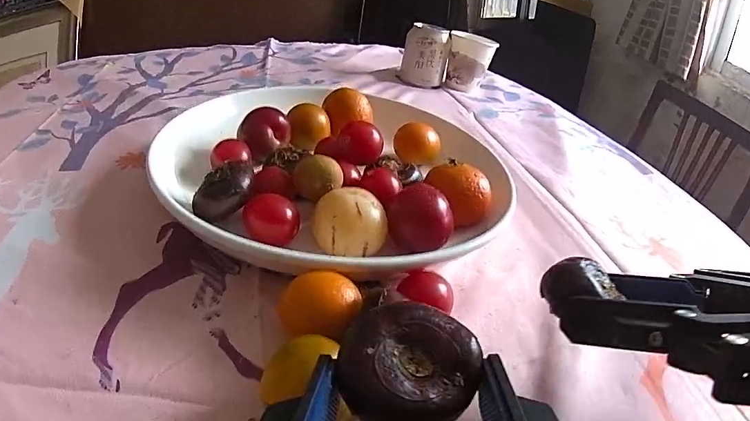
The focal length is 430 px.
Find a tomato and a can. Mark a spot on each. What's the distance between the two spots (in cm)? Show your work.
Tomato: pixel (426, 289), depth: about 20.3 cm
Can: pixel (426, 55), depth: about 55.3 cm
Offset in the image plane: about 30.7 cm
Depth offset = 55.3 - 20.3 = 35.0 cm
Total distance = sqrt(offset in the image plane^2 + depth offset^2) = sqrt(30.7^2 + 35.0^2) = 46.6 cm
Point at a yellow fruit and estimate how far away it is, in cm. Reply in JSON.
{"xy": [295, 375], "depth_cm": 14.0}
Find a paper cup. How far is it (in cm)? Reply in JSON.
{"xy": [473, 59], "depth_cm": 56.4}
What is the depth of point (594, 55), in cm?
150.6
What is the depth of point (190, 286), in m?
0.201
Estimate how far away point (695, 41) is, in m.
1.052
